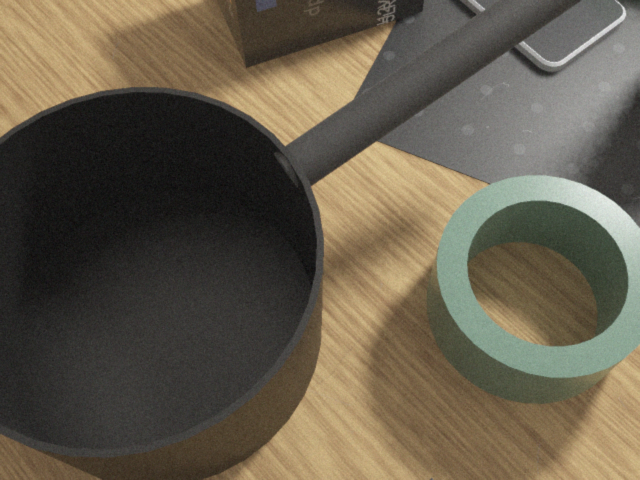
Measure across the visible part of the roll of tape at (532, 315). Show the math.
Physical span ≈ 11.4 cm
Edge pixels: (532, 175), (532, 403)
Span in the image = 403 - 175 = 228 px
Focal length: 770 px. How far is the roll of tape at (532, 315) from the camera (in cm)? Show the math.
Distance from the camera = focal length · physical span / span in the image = 770 · 11.4 / 228 = 38.5 cm
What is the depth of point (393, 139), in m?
0.456
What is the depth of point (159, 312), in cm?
40.8
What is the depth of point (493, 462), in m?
0.374
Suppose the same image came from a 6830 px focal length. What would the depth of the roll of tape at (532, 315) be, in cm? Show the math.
Distance from the camera = focal length · physical span / span in the image = 6830 · 11.4 / 228 = 341.5 cm
